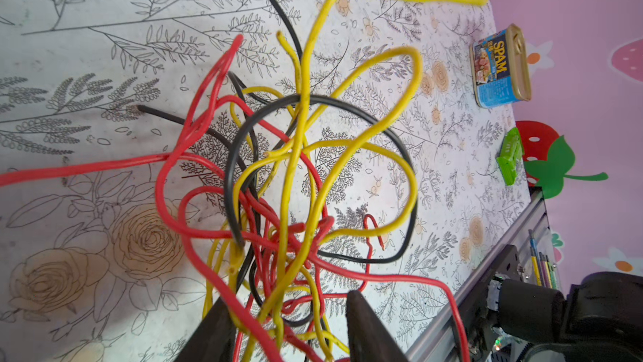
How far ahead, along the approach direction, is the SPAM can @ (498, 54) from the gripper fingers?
308 millimeters

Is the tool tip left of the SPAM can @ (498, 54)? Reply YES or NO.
YES

